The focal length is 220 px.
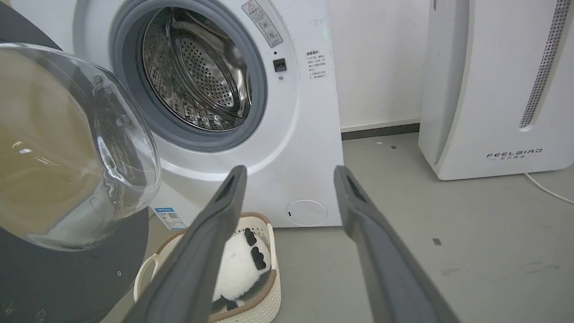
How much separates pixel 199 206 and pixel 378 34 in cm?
82.9

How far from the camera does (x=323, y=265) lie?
0.571 m

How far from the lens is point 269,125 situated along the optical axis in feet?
1.601

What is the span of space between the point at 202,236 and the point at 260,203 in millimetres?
551

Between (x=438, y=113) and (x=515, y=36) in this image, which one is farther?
(x=438, y=113)

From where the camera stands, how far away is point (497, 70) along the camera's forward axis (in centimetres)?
47.3

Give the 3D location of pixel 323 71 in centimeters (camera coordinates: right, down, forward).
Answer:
(6.6, -15.4, 38.8)

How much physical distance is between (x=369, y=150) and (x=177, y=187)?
747mm

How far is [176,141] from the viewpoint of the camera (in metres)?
0.548

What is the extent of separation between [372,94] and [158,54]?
75.3 centimetres

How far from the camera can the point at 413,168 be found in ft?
2.609

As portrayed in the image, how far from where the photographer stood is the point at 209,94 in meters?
0.786

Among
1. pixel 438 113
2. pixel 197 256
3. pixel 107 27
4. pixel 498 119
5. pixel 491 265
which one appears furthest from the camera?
pixel 438 113

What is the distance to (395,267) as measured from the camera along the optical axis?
63 mm

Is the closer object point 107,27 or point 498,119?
point 107,27

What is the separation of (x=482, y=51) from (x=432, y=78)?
0.182 metres

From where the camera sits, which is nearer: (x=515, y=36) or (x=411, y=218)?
(x=515, y=36)

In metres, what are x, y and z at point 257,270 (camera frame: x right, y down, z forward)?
(-0.066, 0.255, 0.499)

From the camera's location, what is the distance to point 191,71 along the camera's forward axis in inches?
27.92

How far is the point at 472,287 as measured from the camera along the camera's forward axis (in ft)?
1.482

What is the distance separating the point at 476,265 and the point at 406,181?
0.313 meters

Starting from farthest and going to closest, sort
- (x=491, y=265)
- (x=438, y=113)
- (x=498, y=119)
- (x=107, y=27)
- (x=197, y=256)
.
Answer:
(x=438, y=113)
(x=498, y=119)
(x=491, y=265)
(x=107, y=27)
(x=197, y=256)

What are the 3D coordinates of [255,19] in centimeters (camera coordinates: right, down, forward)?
(-5.2, -23.7, 37.3)
